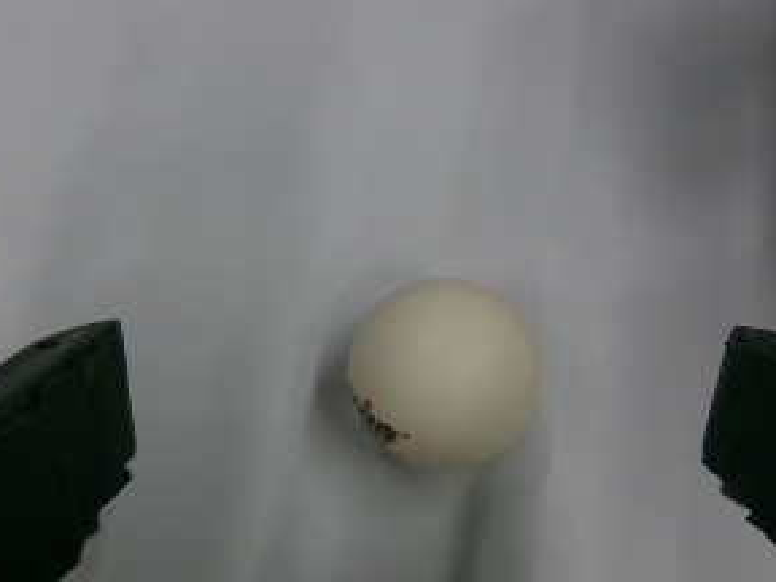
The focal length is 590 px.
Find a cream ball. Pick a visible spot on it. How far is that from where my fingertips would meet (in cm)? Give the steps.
Where the fingertips would meet: pixel (413, 362), depth ≈ 11.4 cm
Cream ball: pixel (443, 373), depth ≈ 10.7 cm
Forward = object depth - fingertip depth = 10.7 - 11.4 = -0.7 cm
Right of the fingertips ≈ 0.5 cm
Down from the fingertips ≈ 0.2 cm
Total distance = sqrt(forward^2 + right^2 + down^2) = sqrt((-0.7)^2 + 0.5^2 + 0.2^2) = 0.9 cm
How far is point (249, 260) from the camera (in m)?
0.152
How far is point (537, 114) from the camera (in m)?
0.164
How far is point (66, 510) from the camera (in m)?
0.073
